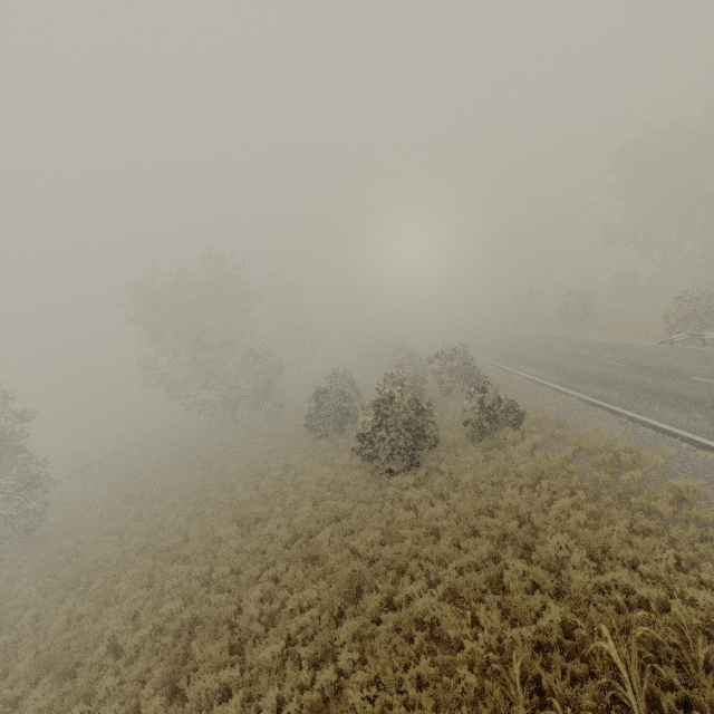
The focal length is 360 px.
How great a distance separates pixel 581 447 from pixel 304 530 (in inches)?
416

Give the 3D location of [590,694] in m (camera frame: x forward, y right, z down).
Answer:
(5.33, 3.49, 5.04)

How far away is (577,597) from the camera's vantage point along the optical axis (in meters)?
7.16

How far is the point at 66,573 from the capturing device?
15.1 meters

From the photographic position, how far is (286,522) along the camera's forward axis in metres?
14.2

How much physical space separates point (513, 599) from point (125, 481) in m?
31.4

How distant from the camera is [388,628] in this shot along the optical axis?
26.1 feet

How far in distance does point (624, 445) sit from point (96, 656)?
54.8ft

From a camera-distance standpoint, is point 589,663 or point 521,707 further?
point 589,663

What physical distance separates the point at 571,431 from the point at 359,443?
27.8 ft

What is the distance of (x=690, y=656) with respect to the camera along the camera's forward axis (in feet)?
17.6

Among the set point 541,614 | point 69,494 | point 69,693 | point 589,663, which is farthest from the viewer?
point 69,494

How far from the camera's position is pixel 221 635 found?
925 cm

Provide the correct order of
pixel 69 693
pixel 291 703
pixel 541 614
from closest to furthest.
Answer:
pixel 291 703 < pixel 541 614 < pixel 69 693

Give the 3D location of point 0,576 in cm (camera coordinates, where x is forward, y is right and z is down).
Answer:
(1797, -1794, 1103)

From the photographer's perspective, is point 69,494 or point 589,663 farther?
point 69,494

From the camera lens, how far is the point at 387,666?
6.81m

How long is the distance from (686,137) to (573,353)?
2275 cm

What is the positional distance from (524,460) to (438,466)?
3.40 metres

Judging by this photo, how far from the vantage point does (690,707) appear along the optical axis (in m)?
5.30

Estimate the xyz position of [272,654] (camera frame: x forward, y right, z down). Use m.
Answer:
(8.01, -1.89, 6.67)

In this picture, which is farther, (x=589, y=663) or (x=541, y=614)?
(x=541, y=614)
